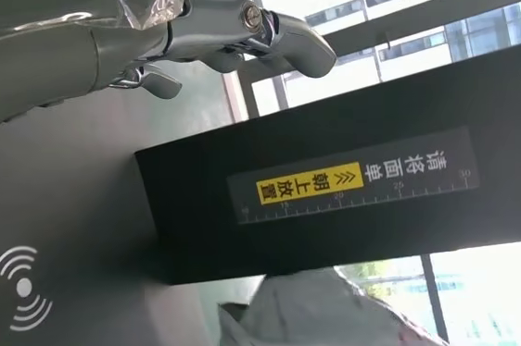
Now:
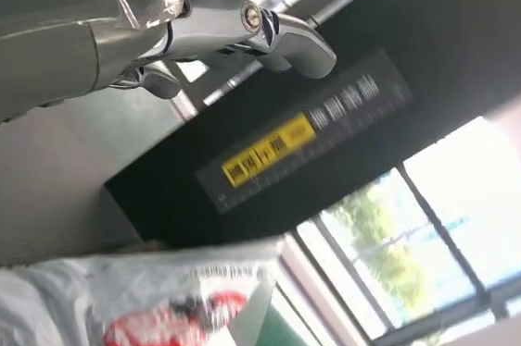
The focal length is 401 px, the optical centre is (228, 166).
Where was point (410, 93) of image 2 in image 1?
[477, 182]
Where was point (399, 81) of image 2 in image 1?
[470, 166]
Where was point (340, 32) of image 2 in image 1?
[429, 94]
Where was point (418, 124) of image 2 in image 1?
[473, 216]
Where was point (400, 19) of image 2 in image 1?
[498, 104]
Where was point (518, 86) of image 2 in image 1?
out of view
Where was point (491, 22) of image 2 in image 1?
out of view
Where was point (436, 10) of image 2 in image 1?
out of view
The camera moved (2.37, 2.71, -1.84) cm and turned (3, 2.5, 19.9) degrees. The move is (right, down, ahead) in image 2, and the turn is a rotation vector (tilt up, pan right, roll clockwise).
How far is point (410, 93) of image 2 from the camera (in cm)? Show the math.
Same point in image 1: (477, 182)
Lens distortion: small
Corrected for the turn = (477, 182) rotated by (-3, -2.5, -19.9) degrees = (448, 121)
Disparity in x = 448 - 410 = 38 px
Pixels from centre = 448 - 228 = 220 px
Depth = (focal length * move right - pixels from centre * move ahead) / disparity = (401 * 2.37 - 220 * (-1.84)) / 38 = (950.37 - (-404.8)) / 38 = 1355.17 / 38 = 35.7 cm
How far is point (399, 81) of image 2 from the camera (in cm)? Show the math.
Same point in image 1: (470, 166)
Lens distortion: small
Corrected for the turn = (470, 166) rotated by (-3, -2.5, -19.9) degrees = (436, 109)
Disparity in x = 436 - 399 = 37 px
Pixels from centre = 436 - 228 = 208 px
Depth = (focal length * move right - pixels from centre * move ahead) / disparity = (401 * 2.37 - 208 * (-1.84)) / 37 = (950.37 - (-382.72)) / 37 = 1333.09 / 37 = 36.0 cm
